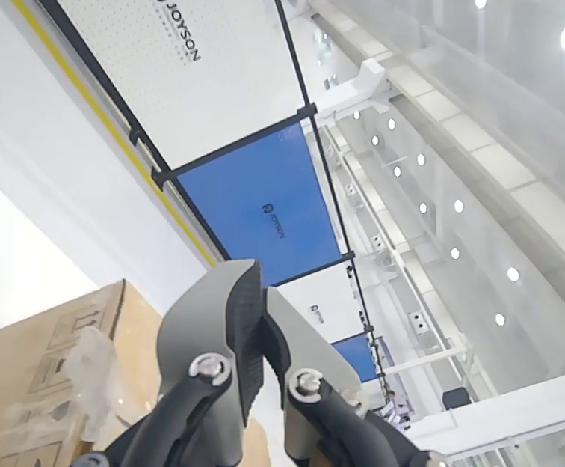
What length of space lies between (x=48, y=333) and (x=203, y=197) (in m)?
2.56

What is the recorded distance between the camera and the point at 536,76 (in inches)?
244.24

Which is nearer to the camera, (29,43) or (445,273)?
(29,43)

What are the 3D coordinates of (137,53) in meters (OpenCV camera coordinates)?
(-0.799, -0.987, 2.058)

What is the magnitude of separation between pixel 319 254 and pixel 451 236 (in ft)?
19.67

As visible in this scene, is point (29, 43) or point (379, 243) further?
point (379, 243)

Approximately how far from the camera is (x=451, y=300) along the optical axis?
781.9 centimetres

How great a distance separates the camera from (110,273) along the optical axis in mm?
1574

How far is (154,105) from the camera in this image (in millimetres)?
2252

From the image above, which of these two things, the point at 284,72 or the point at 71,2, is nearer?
the point at 71,2

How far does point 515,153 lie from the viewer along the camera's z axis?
23.682 ft

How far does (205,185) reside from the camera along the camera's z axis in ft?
8.84

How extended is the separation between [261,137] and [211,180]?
0.48m

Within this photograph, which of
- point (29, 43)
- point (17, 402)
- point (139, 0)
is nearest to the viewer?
point (17, 402)

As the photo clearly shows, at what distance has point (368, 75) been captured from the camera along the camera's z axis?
7.87 meters

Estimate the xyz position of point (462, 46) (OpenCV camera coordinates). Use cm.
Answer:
(351.3, -362.7, 760.3)

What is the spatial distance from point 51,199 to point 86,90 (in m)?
0.95

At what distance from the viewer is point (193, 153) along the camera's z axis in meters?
2.51

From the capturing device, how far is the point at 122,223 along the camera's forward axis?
1861mm

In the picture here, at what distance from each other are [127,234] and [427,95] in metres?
8.06

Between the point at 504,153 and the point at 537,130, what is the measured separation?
31.94 inches

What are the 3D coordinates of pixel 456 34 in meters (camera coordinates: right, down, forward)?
(3.419, -3.906, 7.705)

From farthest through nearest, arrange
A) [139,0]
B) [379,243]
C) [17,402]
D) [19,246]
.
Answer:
[379,243]
[139,0]
[19,246]
[17,402]
